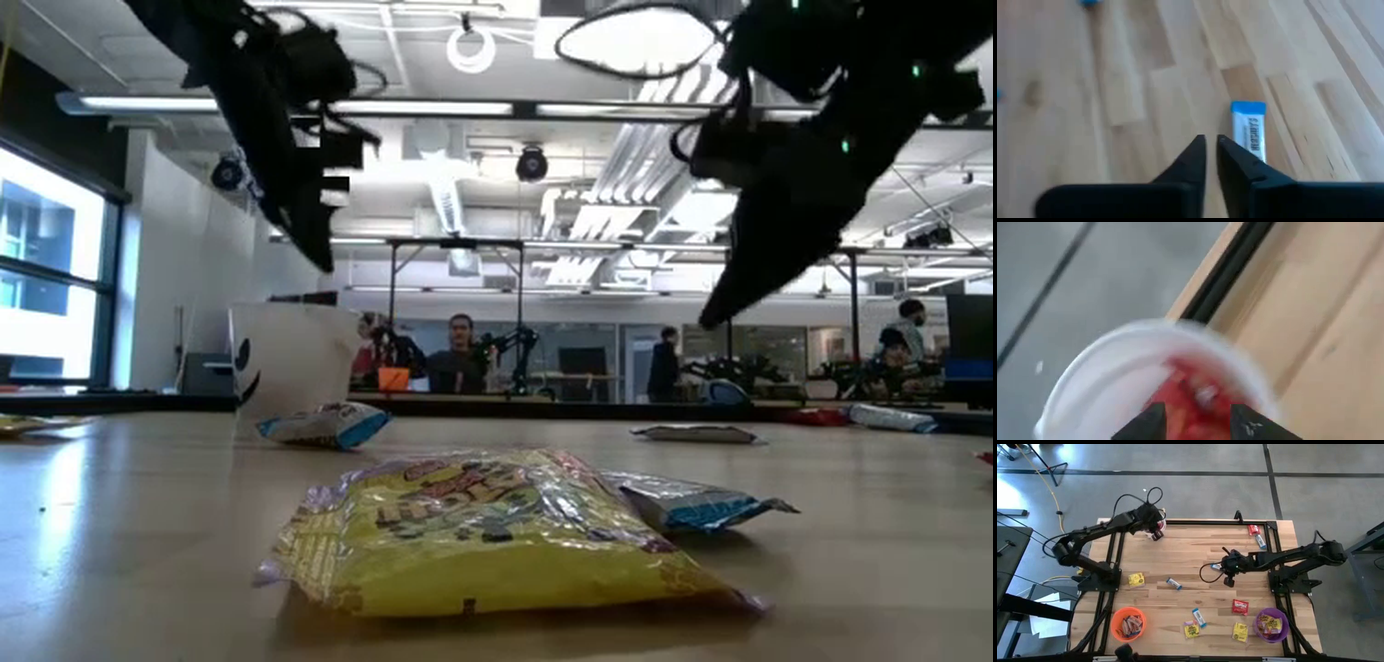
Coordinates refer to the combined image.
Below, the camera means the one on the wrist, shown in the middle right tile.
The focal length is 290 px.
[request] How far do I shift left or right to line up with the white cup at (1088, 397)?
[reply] 0.072 metres to the left.
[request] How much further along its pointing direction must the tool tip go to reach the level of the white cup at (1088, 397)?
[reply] 0.089 metres.
